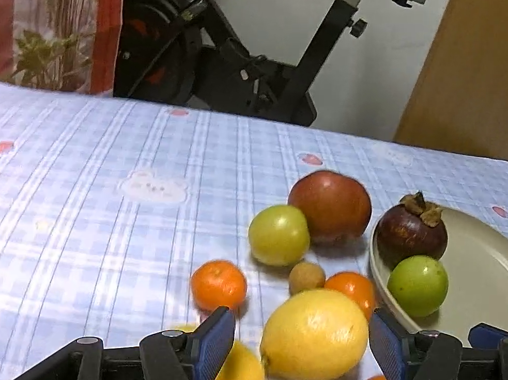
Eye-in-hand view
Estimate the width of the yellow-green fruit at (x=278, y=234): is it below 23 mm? no
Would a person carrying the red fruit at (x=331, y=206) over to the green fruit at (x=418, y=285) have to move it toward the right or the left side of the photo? right
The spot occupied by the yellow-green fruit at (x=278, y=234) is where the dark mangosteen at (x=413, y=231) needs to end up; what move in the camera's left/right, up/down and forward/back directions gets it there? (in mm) left by 106, down by 1 and back by 26
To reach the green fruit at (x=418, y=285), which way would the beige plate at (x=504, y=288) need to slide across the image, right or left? left
